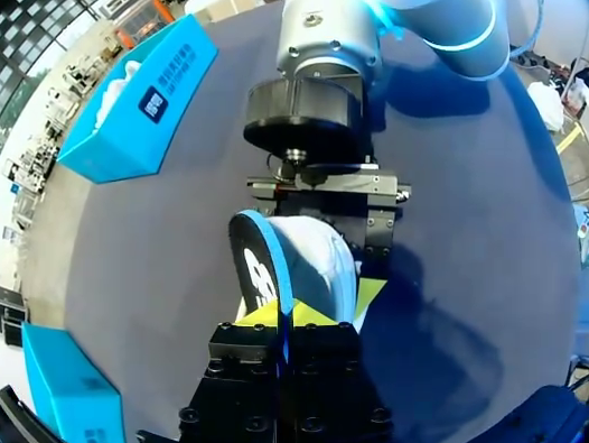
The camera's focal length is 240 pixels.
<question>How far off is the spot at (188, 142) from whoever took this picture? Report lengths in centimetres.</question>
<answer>roughly 35.9 cm</answer>
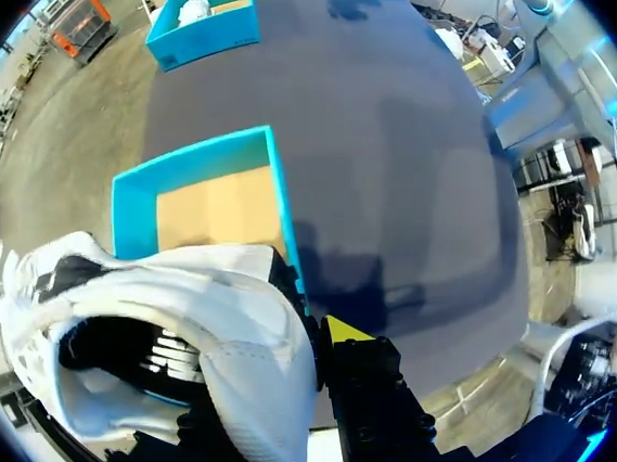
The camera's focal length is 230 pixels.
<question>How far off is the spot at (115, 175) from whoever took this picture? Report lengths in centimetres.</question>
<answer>roughly 43.4 cm</answer>
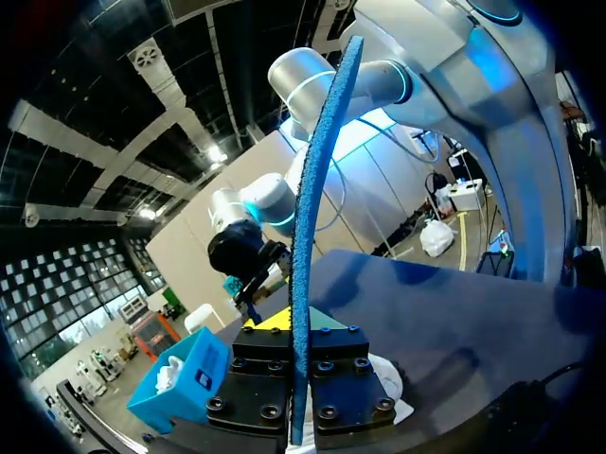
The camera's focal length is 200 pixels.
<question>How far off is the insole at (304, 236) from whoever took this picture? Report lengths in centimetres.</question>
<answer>roughly 6.9 cm</answer>
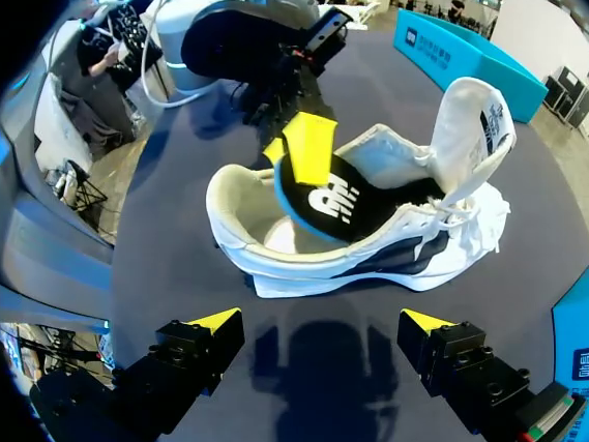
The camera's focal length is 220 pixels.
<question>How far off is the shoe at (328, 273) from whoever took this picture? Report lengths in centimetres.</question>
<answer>roughly 14.1 cm</answer>
